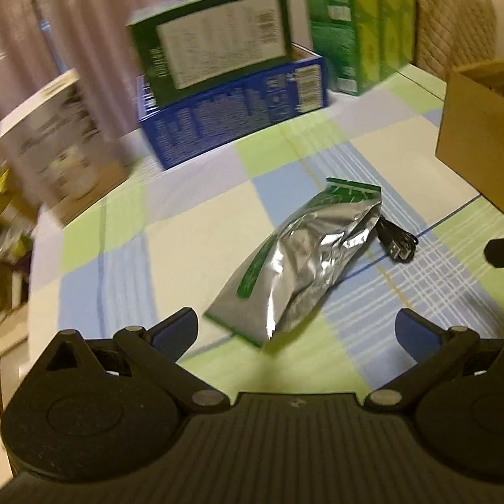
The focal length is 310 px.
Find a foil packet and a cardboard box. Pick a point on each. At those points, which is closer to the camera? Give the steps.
Foil packet: pixel (277, 287), depth: about 23.8 cm
Cardboard box: pixel (182, 130), depth: about 37.5 cm
Depths: 23.8 < 37.5
Closer: foil packet
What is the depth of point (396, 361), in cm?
22.6
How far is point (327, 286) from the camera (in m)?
0.258
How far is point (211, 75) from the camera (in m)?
0.342
